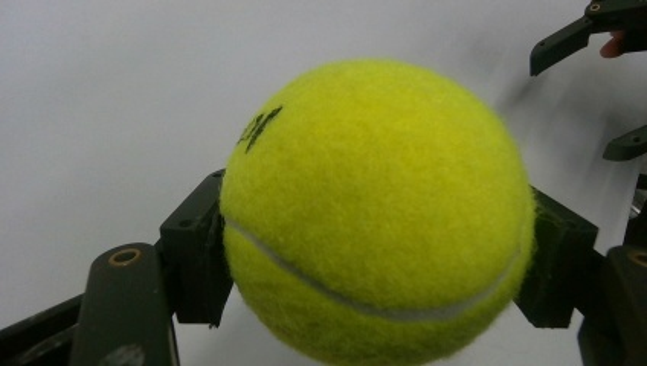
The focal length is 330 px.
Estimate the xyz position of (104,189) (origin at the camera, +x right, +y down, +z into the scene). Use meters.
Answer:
(-0.113, 0.003, 0.169)

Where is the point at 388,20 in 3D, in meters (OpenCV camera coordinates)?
(0.052, -0.131, 0.265)

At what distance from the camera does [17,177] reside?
161mm

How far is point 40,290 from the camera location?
148mm

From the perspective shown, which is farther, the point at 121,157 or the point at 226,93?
the point at 226,93

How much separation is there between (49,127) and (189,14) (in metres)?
0.109

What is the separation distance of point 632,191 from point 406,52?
0.220 metres

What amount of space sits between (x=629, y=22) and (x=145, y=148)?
307 mm

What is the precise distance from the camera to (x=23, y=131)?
6.63 inches

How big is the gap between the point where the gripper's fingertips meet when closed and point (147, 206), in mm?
117

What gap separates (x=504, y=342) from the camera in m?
0.198

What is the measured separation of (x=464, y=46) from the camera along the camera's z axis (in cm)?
27.9

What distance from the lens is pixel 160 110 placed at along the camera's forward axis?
0.626 feet

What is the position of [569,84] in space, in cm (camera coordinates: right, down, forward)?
(22.3, -8.9, 29.7)

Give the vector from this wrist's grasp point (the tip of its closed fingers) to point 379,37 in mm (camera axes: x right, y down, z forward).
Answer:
(33, -121, 143)

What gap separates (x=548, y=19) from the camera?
1.053 ft

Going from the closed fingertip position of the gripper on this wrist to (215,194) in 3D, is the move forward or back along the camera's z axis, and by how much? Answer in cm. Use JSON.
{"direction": "back", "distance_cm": 2.5}

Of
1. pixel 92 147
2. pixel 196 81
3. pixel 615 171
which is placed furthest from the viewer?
pixel 615 171

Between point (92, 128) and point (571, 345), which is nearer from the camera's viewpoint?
point (92, 128)

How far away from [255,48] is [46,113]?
12.5 centimetres

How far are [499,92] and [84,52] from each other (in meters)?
0.294

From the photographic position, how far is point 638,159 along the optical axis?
0.939 ft

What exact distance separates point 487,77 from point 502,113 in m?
0.034

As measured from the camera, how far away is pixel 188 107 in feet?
0.642

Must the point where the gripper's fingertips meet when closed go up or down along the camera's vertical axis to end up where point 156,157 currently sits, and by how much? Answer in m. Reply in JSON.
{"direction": "up", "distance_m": 0.021}

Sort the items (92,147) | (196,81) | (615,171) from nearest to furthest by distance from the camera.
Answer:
1. (92,147)
2. (196,81)
3. (615,171)

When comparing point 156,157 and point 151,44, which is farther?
point 151,44
